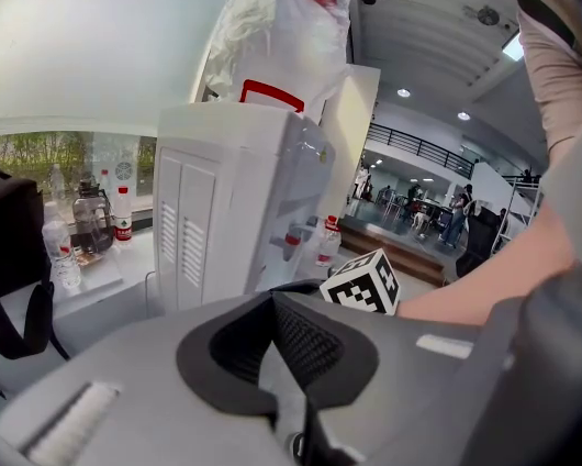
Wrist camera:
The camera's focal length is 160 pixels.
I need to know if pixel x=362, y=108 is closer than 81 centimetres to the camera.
no

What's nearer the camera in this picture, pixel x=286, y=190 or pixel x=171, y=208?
pixel x=286, y=190

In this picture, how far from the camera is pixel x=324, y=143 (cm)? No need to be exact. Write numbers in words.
twenty-four centimetres

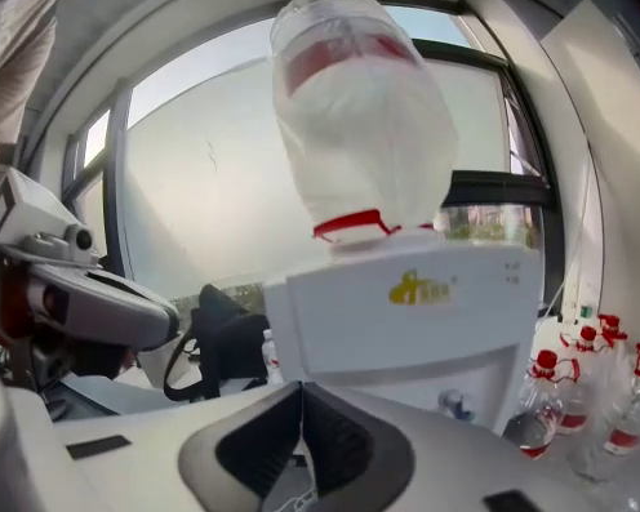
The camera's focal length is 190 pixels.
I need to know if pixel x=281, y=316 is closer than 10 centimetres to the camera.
no

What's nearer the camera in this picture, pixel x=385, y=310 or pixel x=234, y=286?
pixel x=385, y=310

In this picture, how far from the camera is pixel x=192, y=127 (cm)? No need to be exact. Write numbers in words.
eighty-eight centimetres

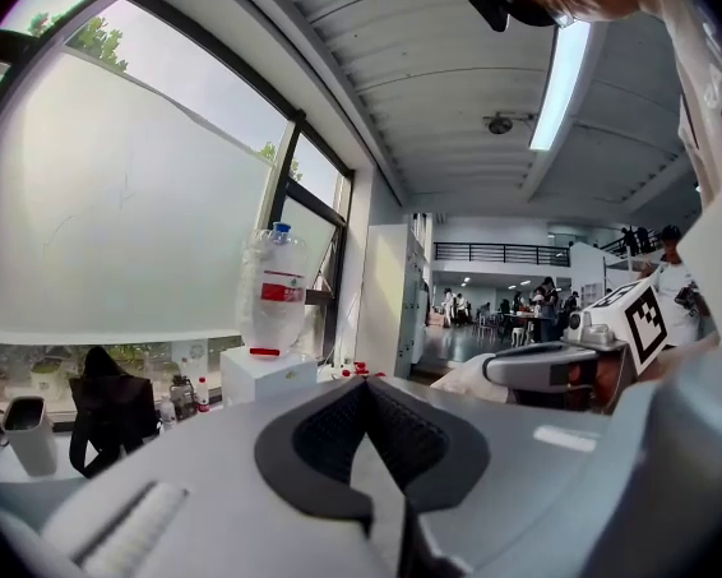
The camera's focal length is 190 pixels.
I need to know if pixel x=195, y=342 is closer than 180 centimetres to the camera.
yes

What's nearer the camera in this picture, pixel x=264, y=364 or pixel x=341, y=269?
pixel x=264, y=364

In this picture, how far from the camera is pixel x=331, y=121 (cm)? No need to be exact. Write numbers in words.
one hundred thirty-six centimetres

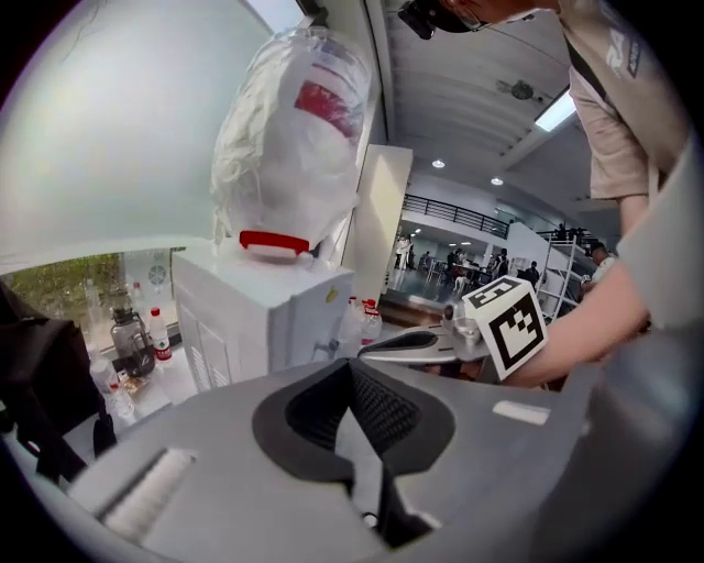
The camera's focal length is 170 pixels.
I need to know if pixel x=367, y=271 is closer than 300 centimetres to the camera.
yes

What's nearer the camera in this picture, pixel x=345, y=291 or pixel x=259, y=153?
pixel x=259, y=153

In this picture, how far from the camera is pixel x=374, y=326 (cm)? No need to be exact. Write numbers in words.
one hundred twenty-four centimetres

